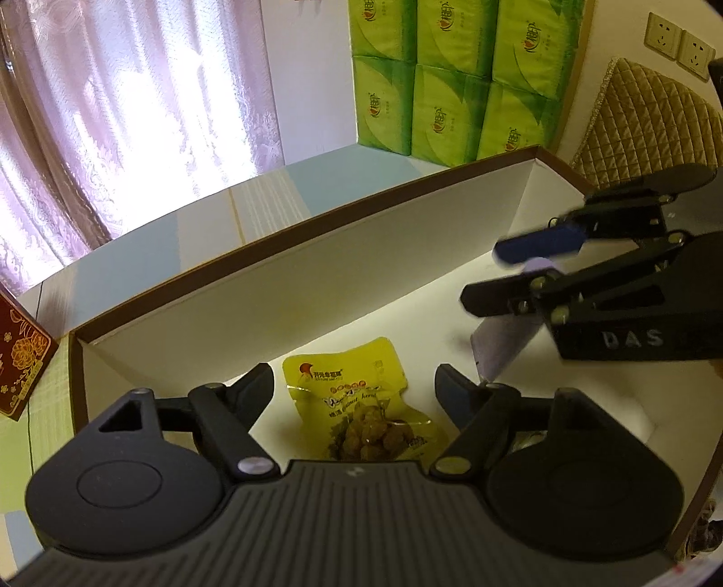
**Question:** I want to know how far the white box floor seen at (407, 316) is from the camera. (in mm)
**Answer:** Its depth is about 267 millimetres.

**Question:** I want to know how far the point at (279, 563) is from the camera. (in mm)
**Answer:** Its depth is about 36 millimetres.

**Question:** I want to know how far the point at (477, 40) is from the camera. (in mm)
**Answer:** Its depth is about 255 millimetres.

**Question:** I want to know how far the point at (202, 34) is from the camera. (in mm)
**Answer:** Its depth is about 756 millimetres.

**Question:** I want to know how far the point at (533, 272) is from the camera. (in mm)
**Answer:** Its depth is about 131 millimetres.

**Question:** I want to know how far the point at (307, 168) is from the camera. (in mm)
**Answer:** Its depth is about 400 millimetres.

